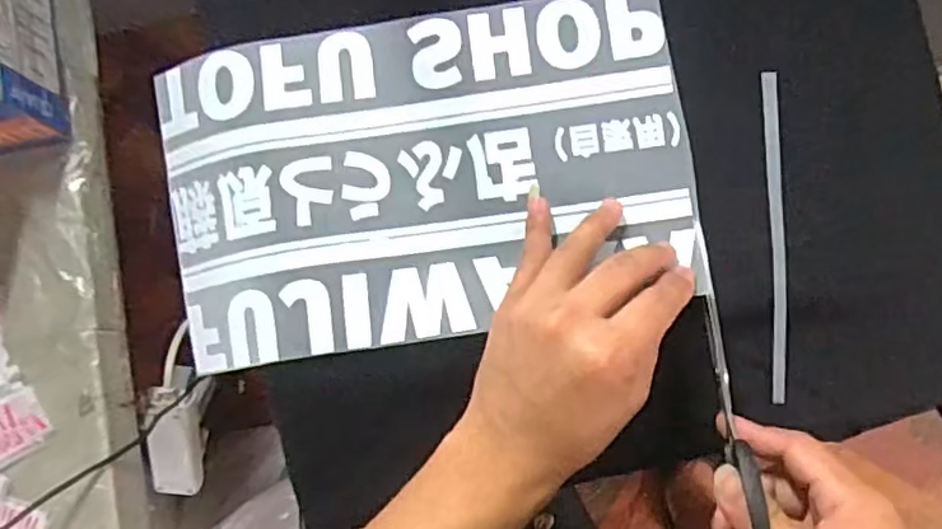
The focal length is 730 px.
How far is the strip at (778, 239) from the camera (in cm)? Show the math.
Edge pixels: (769, 71), (782, 404)
Real span ≈ 18.3 cm
Span in the image = √((782 - 769)² + (404 - 71)²) = 333 px
Distance from the camera = focal length × real span / span in the image = 730 × 18.3 / 333 = 40.1 cm
